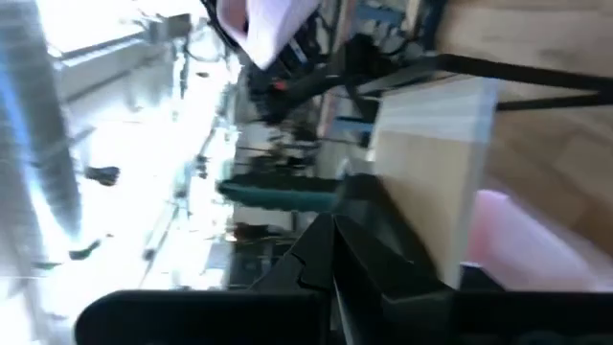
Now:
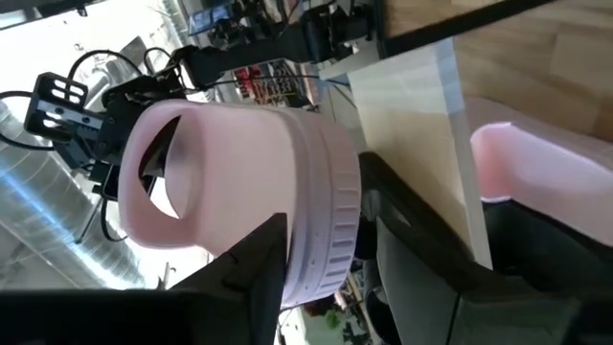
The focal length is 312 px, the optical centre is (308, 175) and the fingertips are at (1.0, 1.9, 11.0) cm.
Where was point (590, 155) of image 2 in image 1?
[566, 242]
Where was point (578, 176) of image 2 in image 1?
[549, 259]
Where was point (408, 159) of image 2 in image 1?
[411, 184]
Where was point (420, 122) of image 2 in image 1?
[439, 148]
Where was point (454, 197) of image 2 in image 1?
[445, 219]
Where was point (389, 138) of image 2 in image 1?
[399, 168]
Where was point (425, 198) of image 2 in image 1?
[413, 223]
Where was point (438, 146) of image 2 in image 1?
[448, 172]
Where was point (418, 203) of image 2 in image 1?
[404, 224]
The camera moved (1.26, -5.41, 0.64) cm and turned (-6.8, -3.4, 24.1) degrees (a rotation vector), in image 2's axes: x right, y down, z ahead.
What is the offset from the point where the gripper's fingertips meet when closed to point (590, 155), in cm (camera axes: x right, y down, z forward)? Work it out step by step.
In image 1: (566, 242)
Lens distortion: small
Corrected for the turn = (566, 242) rotated by (6.8, 3.4, -24.1) degrees = (597, 87)
Disparity in y = 87 - 155 = -68 px
Pixels from centre = 87 - 175 = -88 px
Depth = (focal length * move down - pixels from centre * move ahead) / disparity = (312 * (-5.41) - (-88) * 0.64) / (-68) = (-1687.92 - (-56.32)) / (-68) = -1631.6 / (-68) = 24.0 cm
Right of the camera: about 22.0 cm
Down from the camera: about -1.5 cm
From the fingertips = (right, down, depth) - fingertips = (22.0, -1.5, 24.0) - (1.0, 1.9, 11.0) = (21.0, -3.4, 13.0) cm
If I closed now, would that point be between the fingertips? no
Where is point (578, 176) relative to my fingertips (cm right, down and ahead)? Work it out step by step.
In image 1: (549, 259)
Lens distortion: small
Corrected for the turn = (549, 259) rotated by (6.8, 3.4, -24.1) degrees = (585, 111)
Disparity in y = 111 - 176 = -65 px
Pixels from centre = 111 - 175 = -64 px
Depth = (focal length * move down - pixels from centre * move ahead) / disparity = (312 * (-5.41) - (-64) * 0.64) / (-65) = (-1687.92 - (-40.96)) / (-65) = -1646.96 / (-65) = 25.3 cm
Right of the camera: about 22.2 cm
Down from the camera: about 0.1 cm
From the fingertips = (right, down, depth) - fingertips = (22.2, 0.1, 25.3) - (1.0, 1.9, 11.0) = (21.2, -1.8, 14.3) cm
If I closed now, would that point be between the fingertips? no
